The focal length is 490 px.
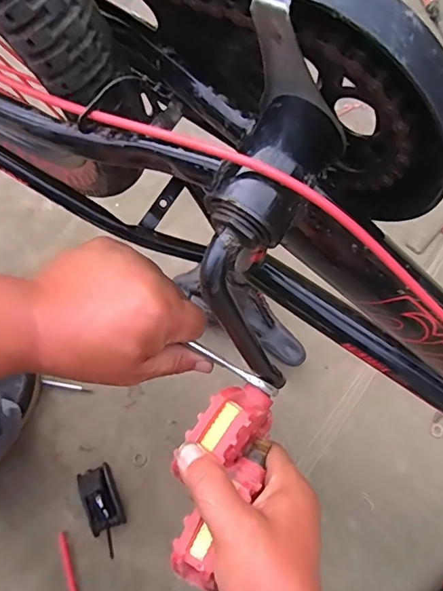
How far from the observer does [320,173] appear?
256mm

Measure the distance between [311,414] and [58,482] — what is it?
375 mm

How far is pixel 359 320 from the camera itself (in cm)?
45.8

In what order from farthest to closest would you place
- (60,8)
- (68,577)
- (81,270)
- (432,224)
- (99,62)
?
(432,224) → (68,577) → (81,270) → (99,62) → (60,8)

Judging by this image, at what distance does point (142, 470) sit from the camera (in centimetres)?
70.6

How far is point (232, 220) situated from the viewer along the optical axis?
0.816ft

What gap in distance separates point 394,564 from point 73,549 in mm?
435

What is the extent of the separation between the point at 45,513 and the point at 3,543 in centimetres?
6.4

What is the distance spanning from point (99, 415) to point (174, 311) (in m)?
0.470

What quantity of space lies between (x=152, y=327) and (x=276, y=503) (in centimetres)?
12.9

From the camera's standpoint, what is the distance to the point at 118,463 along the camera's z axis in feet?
2.322

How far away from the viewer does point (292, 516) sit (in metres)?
0.284

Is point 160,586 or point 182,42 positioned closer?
point 182,42

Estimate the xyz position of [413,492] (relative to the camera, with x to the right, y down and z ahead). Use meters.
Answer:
(0.269, 0.277, 0.677)

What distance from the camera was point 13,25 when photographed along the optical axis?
24.1 centimetres

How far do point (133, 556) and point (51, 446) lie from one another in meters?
0.191

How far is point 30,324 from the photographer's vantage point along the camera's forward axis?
28.3 cm

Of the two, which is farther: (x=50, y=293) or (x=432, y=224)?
(x=432, y=224)

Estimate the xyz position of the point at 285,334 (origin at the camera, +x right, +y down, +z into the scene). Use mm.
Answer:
(93, 56, 706)

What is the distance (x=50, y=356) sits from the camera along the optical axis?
289 mm

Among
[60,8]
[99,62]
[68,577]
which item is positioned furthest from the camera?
[68,577]

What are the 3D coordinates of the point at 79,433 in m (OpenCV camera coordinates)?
(-0.207, 0.202, 0.720)

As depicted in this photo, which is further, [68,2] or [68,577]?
[68,577]
